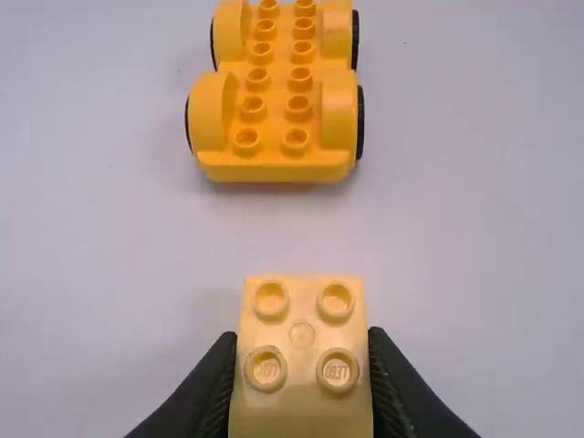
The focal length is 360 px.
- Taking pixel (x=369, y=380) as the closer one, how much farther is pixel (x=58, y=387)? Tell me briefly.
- How much farther pixel (x=58, y=387) is than pixel (x=369, y=380) from the camera: 2.4 centimeters.
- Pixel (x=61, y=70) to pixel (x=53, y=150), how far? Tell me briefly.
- The straight-line distance between pixel (x=61, y=70) and pixel (x=53, y=150) is 5.6 centimeters.
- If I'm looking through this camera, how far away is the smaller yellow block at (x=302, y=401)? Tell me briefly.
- The estimated depth of the smaller yellow block at (x=302, y=401) from the camera is 8.1 centimeters.
